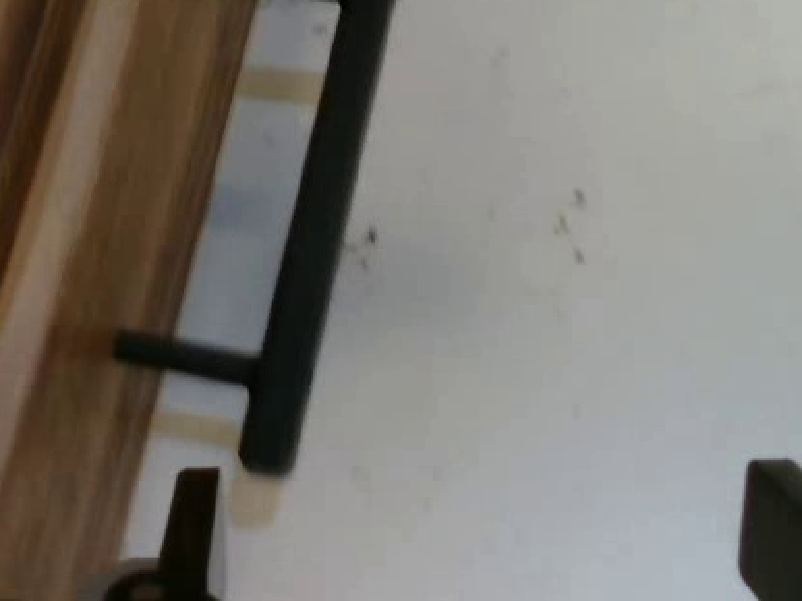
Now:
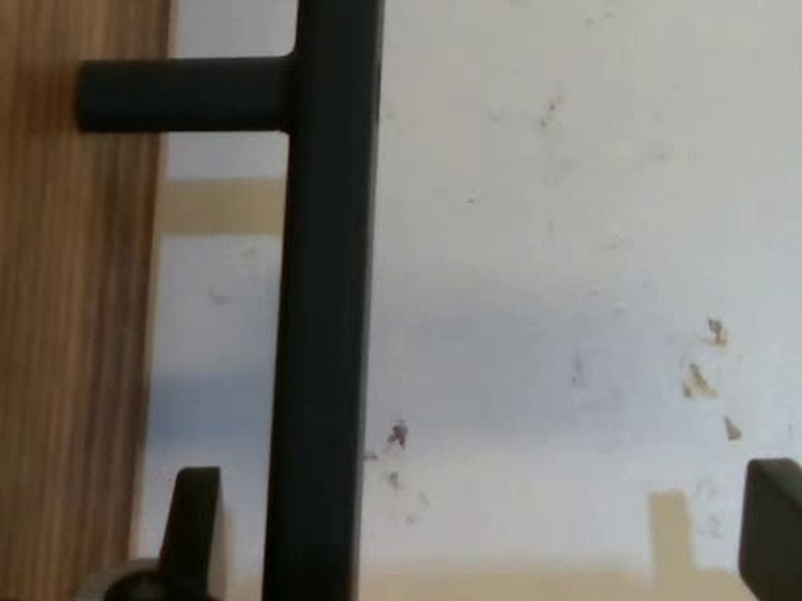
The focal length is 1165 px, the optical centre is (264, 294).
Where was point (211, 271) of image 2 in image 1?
[263, 122]
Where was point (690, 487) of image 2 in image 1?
[544, 285]
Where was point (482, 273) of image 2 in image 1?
[438, 145]
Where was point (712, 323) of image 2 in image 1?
[575, 192]
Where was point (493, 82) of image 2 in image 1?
[466, 33]
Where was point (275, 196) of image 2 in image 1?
[313, 82]
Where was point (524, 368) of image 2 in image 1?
[454, 205]
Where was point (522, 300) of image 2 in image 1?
[461, 165]
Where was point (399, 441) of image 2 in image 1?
[367, 238]
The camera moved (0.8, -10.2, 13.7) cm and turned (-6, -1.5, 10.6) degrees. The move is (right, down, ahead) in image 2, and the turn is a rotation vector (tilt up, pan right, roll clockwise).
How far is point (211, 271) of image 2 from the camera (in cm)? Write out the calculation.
Same point in image 1: (263, 122)
Lens distortion: small
Without the rotation = (263, 122) rotated by (6, 1.5, -10.6) degrees = (250, -4)
Parallax in y = -4 - 271 = -275 px
Pixels from centre = -4 - 294 = -298 px
Depth = (focal length * move down - pixels from centre * move ahead) / parallax = (1165 * (-10.2) - (-298) * 13.7) / (-275) = (-11883 - (-4082.6)) / (-275) = -7800.4 / (-275) = 28.4 cm
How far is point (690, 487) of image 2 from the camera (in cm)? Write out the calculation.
Same point in image 1: (544, 285)
Lens distortion: small
Without the rotation = (544, 285) rotated by (6, 1.5, -10.6) degrees = (561, 107)
Parallax in y = 107 - 487 = -380 px
Pixels from centre = 107 - 294 = -187 px
Depth = (focal length * move down - pixels from centre * move ahead) / parallax = (1165 * (-10.2) - (-187) * 13.7) / (-380) = (-11883 - (-2561.9)) / (-380) = -9321.1 / (-380) = 24.5 cm
